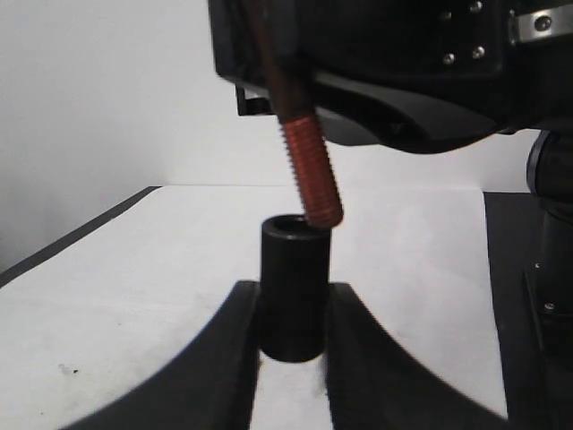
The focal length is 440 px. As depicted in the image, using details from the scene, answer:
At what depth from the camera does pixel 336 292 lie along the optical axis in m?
0.11

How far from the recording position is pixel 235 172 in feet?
2.61

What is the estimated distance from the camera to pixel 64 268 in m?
0.61

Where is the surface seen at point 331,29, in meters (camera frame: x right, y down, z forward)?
(0.008, -0.032, 0.084)

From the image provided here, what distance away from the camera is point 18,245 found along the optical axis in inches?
44.38

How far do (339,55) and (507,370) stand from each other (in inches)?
13.75

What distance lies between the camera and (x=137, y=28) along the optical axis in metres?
0.73

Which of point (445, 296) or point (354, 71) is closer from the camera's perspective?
point (354, 71)

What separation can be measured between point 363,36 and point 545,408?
13.07 inches

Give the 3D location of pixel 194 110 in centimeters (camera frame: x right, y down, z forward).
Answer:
(-16.0, -14.7, 76.5)

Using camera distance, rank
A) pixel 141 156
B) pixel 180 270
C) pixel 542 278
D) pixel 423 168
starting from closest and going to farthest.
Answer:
pixel 542 278 < pixel 180 270 < pixel 423 168 < pixel 141 156

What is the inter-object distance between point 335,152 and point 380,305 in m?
0.33

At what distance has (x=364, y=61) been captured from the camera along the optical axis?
0.09 m

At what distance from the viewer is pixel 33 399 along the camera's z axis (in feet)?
1.26

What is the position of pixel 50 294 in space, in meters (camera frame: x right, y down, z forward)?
(-0.289, 0.120, 0.545)

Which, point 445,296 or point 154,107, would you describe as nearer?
point 445,296

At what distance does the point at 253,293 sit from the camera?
0.11 meters

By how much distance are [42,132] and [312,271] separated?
96.5cm

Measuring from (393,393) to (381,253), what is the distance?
0.48m

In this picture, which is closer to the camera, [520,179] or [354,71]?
[354,71]

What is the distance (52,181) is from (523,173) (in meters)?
0.91

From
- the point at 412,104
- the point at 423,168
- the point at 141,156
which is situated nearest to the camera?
the point at 412,104

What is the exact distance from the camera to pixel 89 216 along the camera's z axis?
0.98 metres
